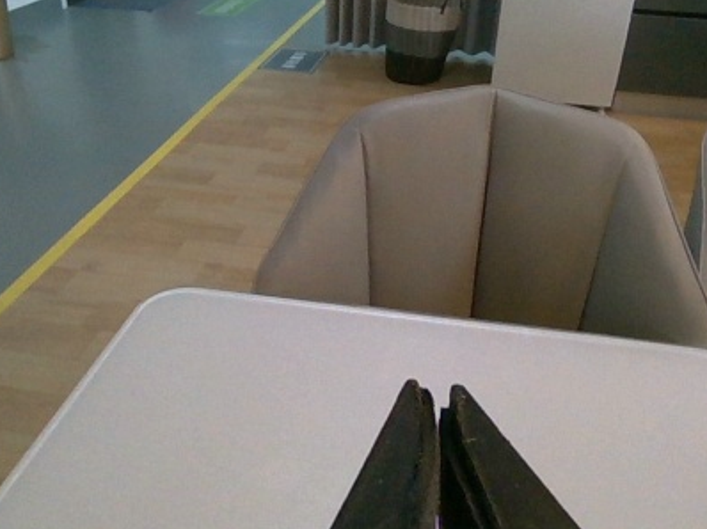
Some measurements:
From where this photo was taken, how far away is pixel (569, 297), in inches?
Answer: Approximately 32.0 in.
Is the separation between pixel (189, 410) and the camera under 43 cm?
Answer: No.
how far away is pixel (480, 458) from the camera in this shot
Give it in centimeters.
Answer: About 8.1 cm.
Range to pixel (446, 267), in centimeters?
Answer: 83.2 cm from the camera.
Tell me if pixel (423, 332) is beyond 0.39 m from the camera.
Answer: Yes.
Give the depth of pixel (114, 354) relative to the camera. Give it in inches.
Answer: The camera is 26.6 in from pixel (114, 354).
